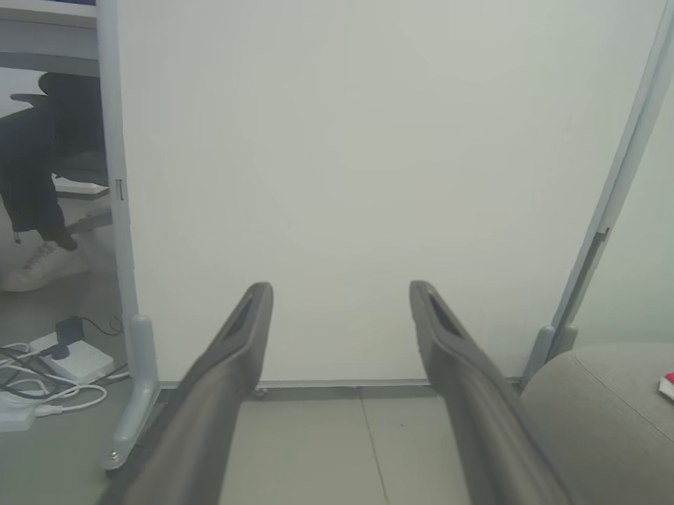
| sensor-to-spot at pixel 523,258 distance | 76.8cm |
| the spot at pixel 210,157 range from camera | 59.4cm |
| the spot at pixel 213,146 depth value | 58.9cm |
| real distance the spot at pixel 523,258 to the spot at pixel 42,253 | 155.3cm |
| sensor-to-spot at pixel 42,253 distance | 122.9cm |
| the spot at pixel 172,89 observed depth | 55.0cm |
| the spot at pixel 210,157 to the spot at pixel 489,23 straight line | 52.5cm |
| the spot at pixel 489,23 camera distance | 58.1cm |
